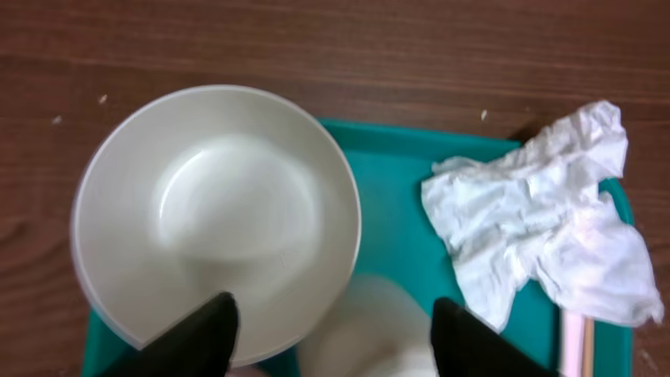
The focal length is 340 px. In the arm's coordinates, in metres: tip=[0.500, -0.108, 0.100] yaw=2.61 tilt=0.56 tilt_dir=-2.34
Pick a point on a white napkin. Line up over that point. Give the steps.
White napkin: pixel (527, 224)
Spot straight below the gripper: (312, 271)
Offset right in the picture ≈ 0.120 m
Offset up in the picture ≈ 0.023 m
Picture right, in the arm's axes = (cos(yaw), sin(yaw)) = (cos(2.61), sin(2.61)) = (-0.862, 0.507)
Picture up, in the arm's axes = (-sin(yaw), cos(yaw)) = (-0.507, -0.862)
Move = offset right × picture right + offset up × picture up = 0.120 × (-0.862, 0.507) + 0.023 × (-0.507, -0.862) = (-0.115, 0.041) m
New position = tip + move = (0.500, -0.108) + (-0.115, 0.041) = (0.385, -0.067) m
Distance to move = √((-0.115)² + 0.041²) = 0.122 m
Lined up already (within 0.02 m)? 0.122 ≥ 0.02, so no
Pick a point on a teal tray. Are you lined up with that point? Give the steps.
Teal tray: pixel (392, 153)
Spot straight below the gripper: (312, 271)
Offset right in the picture ≈ 0.048 m
Offset up in the picture ≈ 0.064 m
Picture right, in the arm's axes = (cos(yaw), sin(yaw)) = (cos(2.61), sin(2.61)) = (-0.862, 0.507)
Picture up, in the arm's axes = (-sin(yaw), cos(yaw)) = (-0.507, -0.862)
Move = offset right × picture right + offset up × picture up = 0.048 × (-0.862, 0.507) + 0.064 × (-0.507, -0.862) = (-0.074, -0.031) m
New position = tip + move = (0.500, -0.108) + (-0.074, -0.031) = (0.426, -0.139) m
Distance to move = √((-0.074)² + (-0.031)²) = 0.080 m
Lined up (within 0.02 m)? 0.080 ≥ 0.02, so no
